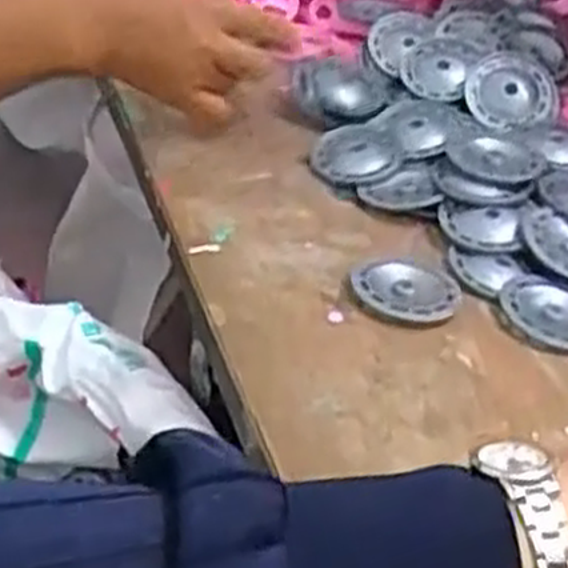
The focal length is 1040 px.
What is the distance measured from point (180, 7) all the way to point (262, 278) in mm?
189

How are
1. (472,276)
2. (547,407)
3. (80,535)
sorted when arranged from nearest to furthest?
1. (80,535)
2. (547,407)
3. (472,276)

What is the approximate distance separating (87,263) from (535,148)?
0.378m

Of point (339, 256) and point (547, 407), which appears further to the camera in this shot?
point (339, 256)

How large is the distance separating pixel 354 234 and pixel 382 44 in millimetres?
213

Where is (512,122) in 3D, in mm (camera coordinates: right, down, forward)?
(150, -107, 690)

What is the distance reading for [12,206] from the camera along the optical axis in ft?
3.374

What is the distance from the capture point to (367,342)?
0.514 metres

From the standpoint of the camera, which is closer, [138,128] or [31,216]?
[138,128]

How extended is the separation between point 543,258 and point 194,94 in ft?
0.780

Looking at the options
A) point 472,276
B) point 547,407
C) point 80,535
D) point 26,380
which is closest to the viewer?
point 80,535

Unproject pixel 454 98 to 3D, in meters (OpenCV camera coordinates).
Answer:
(0.115, -0.126, 0.706)

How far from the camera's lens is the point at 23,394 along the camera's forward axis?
64.9 cm

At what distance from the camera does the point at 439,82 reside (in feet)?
2.341

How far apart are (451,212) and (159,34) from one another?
8.14 inches

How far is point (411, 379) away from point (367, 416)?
0.129 feet

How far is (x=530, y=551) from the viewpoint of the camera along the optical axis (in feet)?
1.060

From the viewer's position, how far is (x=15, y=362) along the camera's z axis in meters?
0.633

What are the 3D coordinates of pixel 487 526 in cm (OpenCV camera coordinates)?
(6.3, 7.5, 32.7)

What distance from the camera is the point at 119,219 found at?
0.817 metres

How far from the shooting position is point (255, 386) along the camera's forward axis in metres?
0.483

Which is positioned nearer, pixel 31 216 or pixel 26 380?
pixel 26 380

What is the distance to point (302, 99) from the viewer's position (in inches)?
27.93
